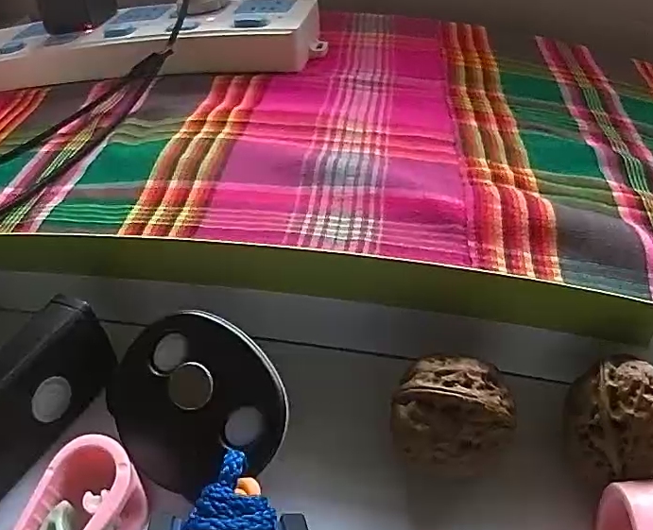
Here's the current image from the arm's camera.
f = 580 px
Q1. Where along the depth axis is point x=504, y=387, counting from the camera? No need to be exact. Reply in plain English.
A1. Approximately 13 cm.

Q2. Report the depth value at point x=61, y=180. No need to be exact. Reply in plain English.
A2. Somewhere near 24 cm.

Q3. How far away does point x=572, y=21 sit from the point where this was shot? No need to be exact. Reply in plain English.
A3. Looks like 42 cm.

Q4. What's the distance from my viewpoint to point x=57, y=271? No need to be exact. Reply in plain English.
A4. Roughly 16 cm from the viewpoint.

